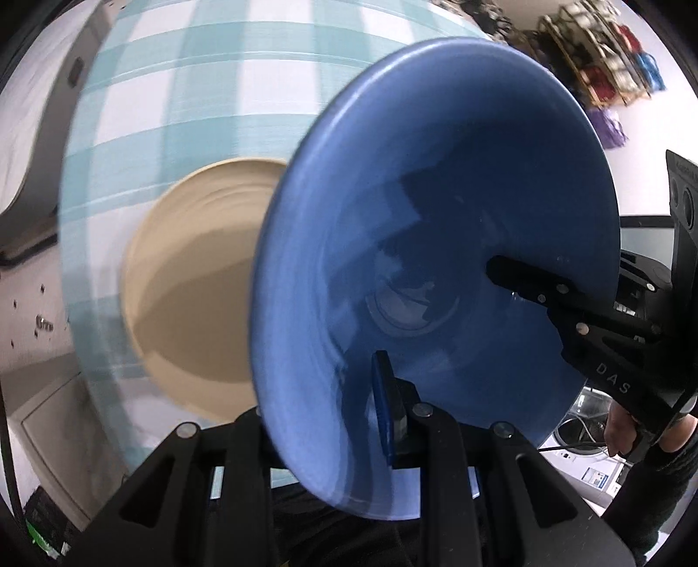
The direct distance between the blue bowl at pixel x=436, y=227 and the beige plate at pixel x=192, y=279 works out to 158mm.
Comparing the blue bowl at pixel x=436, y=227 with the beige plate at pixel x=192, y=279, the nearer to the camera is the blue bowl.
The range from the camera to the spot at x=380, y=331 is 134mm.
